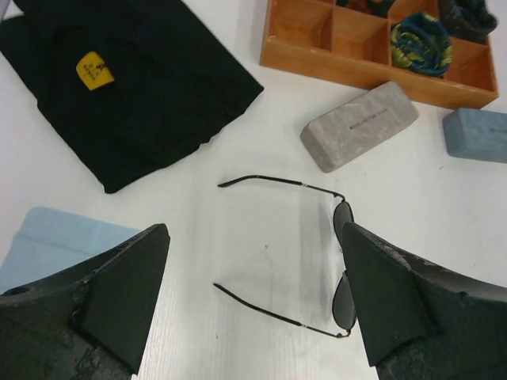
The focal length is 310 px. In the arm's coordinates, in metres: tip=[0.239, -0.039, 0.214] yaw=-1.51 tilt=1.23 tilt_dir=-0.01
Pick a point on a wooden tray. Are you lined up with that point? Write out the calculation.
Wooden tray: at (318, 39)
Going straight down, the gripper lands at: (219, 268)
Offset right in the image ≈ 0.131 m
Offset up in the image ≈ 0.333 m
Image right, in the arm's axes = (cos(yaw), sin(yaw)) = (cos(-1.51), sin(-1.51)) = (0.061, -0.998)
Image up, in the arm's axes = (-sin(yaw), cos(yaw)) = (0.998, 0.061)
Move = offset right · image right + offset up · image up = 0.131 · (0.061, -0.998) + 0.333 · (0.998, 0.061) = (0.340, -0.110) m
Goal = tip + move = (0.239, -0.039) + (0.340, -0.110) = (0.579, -0.149) m
Length of the move = √(0.340² + (-0.110)²) = 0.357 m
Lined up (within 0.02 m)? 0.357 ≥ 0.02, so no
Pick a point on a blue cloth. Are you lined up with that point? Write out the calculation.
Blue cloth: at (53, 241)
Going straight down, the gripper lands at: (219, 268)
Offset right in the image ≈ -0.171 m
Offset up in the image ≈ 0.023 m
Image right, in the arm's axes = (cos(yaw), sin(yaw)) = (cos(-1.51), sin(-1.51)) = (0.061, -0.998)
Image up, in the arm's axes = (-sin(yaw), cos(yaw)) = (0.998, 0.061)
Move = offset right · image right + offset up · image up = -0.171 · (0.061, -0.998) + 0.023 · (0.998, 0.061) = (0.013, 0.172) m
Goal = tip + move = (0.239, -0.039) + (0.013, 0.172) = (0.252, 0.133) m
Length of the move = √(0.013² + 0.172²) = 0.172 m
Lined up (within 0.02 m)? 0.172 ≥ 0.02, so no
